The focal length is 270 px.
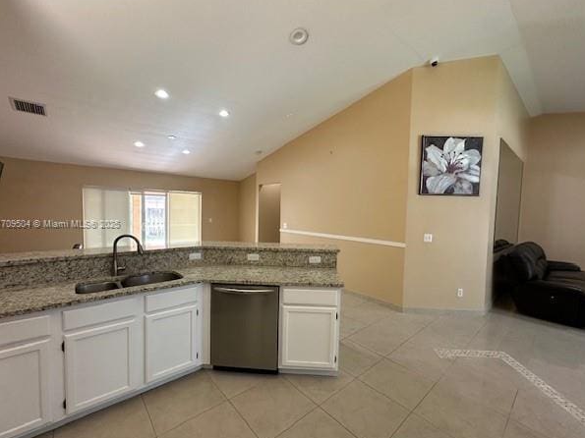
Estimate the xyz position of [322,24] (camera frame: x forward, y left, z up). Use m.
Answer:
(2.69, -0.31, 1.93)

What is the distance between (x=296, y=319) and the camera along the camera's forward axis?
218cm

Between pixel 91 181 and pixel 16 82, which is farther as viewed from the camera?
pixel 91 181

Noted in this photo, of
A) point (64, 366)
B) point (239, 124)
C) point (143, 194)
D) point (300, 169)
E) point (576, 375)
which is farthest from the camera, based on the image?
point (143, 194)

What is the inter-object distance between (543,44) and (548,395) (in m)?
3.73

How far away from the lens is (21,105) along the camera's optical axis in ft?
11.9

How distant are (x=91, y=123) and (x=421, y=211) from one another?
512 centimetres

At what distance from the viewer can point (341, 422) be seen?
1731mm

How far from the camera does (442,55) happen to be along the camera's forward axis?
3.37 m

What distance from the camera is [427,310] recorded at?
3.62 m

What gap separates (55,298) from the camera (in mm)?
1676

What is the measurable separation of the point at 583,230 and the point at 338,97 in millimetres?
5148

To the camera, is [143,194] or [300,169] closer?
[300,169]

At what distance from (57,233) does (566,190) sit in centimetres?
1056

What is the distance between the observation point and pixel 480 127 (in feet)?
11.4

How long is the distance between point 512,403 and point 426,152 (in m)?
2.79

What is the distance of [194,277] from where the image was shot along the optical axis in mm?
2221

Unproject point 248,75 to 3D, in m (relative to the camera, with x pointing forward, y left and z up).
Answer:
(3.33, 0.54, 1.76)

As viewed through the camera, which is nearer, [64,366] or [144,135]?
[64,366]

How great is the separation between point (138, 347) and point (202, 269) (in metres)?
0.80

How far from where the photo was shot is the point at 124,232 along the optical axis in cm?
712

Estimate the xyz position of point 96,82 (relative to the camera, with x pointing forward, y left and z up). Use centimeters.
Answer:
(324, 231, 161)

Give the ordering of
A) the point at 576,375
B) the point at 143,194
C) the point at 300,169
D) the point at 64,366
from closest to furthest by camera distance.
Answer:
the point at 64,366, the point at 576,375, the point at 300,169, the point at 143,194
